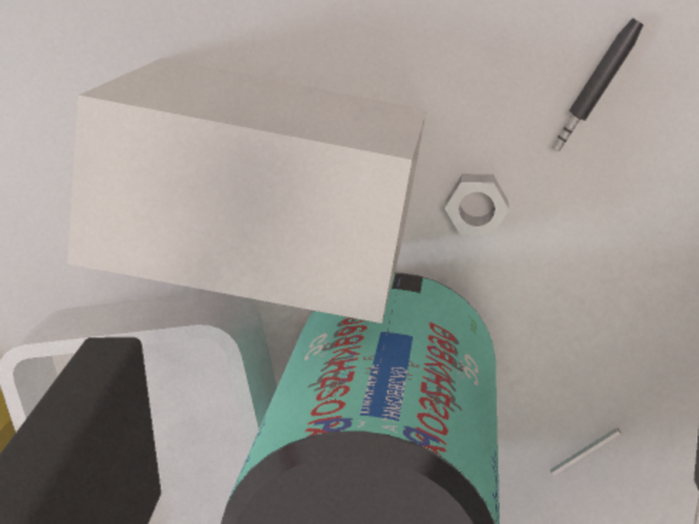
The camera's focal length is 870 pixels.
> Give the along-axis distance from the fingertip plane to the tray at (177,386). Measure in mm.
197 mm
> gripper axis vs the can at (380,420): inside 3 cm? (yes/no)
no
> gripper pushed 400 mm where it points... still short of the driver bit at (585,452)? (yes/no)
no
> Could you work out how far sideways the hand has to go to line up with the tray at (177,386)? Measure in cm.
10 cm to the left
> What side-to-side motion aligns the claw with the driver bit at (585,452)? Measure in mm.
60 mm to the right
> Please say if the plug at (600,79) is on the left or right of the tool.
right
